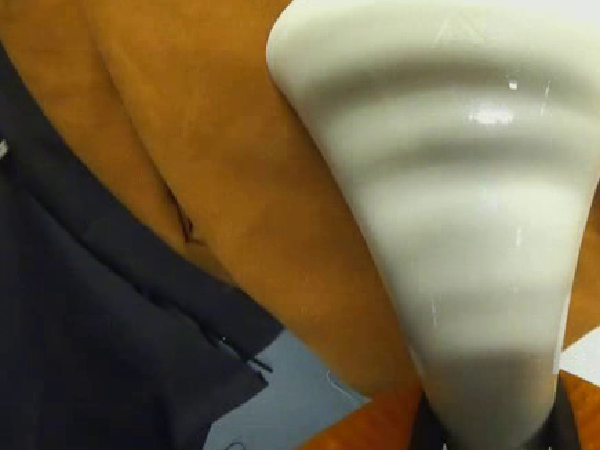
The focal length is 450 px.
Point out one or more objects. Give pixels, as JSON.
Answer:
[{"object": "steamer", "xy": [464, 142]}, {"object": "dark garment", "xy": [4, 282]}]

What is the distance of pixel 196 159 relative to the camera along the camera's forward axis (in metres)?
0.162

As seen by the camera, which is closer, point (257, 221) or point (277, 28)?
point (277, 28)

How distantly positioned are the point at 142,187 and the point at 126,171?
0.013 m

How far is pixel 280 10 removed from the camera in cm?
11.9

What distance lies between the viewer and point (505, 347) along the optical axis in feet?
0.342

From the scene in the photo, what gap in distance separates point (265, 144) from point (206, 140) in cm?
2.2

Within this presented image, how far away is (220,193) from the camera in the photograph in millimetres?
171

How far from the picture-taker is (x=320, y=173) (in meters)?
0.154

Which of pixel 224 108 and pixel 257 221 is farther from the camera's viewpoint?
pixel 257 221

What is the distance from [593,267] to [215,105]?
0.175 meters

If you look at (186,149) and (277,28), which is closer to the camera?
(277,28)

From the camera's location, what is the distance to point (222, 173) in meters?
0.164

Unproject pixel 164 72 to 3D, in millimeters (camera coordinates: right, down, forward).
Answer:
(-49, -53, 137)

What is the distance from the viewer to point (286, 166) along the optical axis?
156 mm

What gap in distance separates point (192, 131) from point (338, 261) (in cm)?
8.0

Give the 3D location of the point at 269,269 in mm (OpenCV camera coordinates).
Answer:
(-14, 21, 192)

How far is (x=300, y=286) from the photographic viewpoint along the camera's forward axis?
19.4cm
